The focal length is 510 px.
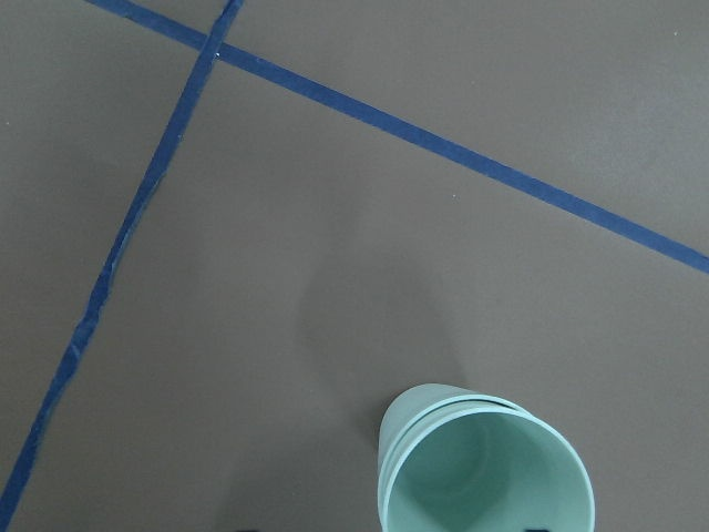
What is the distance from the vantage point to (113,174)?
27.9 centimetres

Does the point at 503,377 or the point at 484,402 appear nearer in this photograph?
the point at 484,402

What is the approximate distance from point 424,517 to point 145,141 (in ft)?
0.811

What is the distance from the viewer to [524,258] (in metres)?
0.290

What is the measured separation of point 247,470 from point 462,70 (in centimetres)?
25.2

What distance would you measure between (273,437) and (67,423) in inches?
4.32

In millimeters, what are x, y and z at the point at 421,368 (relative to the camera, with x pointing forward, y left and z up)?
(286, -37, -56)

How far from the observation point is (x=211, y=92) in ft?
0.930

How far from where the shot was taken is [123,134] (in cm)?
28.0

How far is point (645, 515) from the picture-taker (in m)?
0.290

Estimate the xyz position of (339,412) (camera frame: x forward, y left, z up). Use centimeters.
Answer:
(28.3, 0.8, -7.9)

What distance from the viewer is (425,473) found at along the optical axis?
27.3cm

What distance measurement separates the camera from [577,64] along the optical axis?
0.967ft

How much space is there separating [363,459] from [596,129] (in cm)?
22.8

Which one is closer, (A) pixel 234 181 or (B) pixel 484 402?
(B) pixel 484 402

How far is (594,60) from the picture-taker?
0.968 feet

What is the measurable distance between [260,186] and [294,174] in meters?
0.019

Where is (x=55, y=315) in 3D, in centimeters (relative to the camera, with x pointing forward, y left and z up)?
(27.5, 16.0, -2.5)

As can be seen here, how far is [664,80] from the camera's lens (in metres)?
0.297

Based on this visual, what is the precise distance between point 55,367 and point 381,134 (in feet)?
0.712
